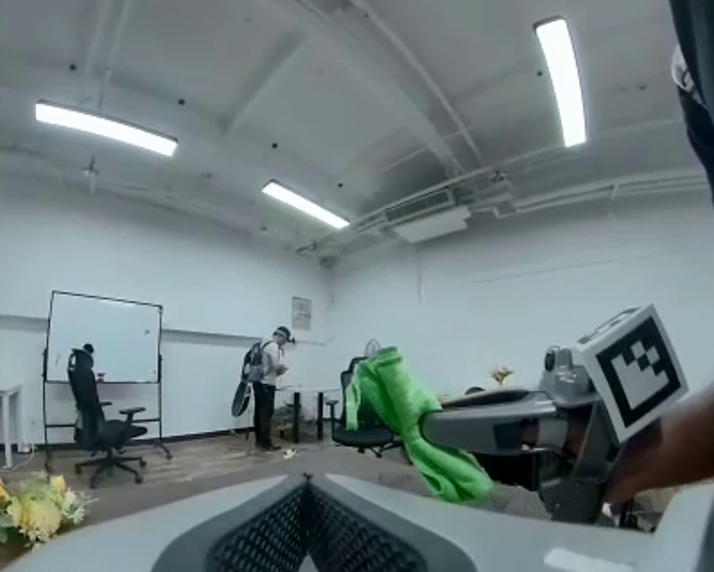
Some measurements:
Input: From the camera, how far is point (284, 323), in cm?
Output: Approximately 403.4cm.
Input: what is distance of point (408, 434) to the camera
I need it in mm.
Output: Roughly 204mm from the viewpoint.
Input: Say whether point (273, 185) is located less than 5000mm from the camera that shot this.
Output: Yes
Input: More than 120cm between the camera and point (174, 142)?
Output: Yes
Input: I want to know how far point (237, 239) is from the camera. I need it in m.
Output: Roughly 3.709m.
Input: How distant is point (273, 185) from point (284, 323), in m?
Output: I'd say 2.188m.
